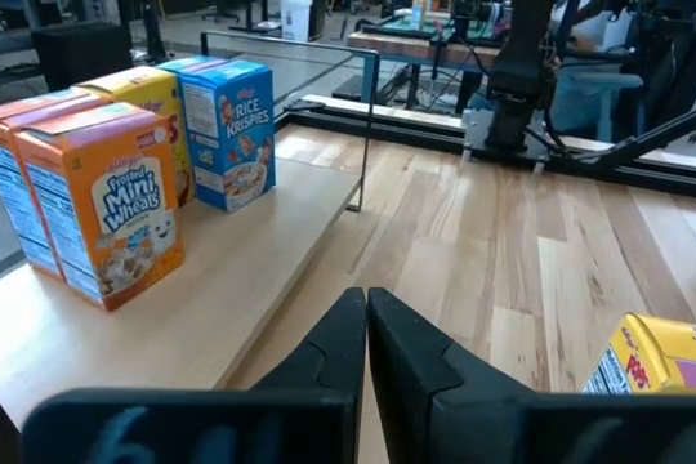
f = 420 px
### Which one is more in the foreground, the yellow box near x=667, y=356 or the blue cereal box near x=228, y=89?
The yellow box

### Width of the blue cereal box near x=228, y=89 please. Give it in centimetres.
About 8.2 cm

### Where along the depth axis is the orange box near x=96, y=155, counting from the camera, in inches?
About 9.5 in

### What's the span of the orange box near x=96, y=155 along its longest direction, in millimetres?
About 127 mm

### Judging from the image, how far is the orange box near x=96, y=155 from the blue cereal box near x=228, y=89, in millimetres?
About 141 mm

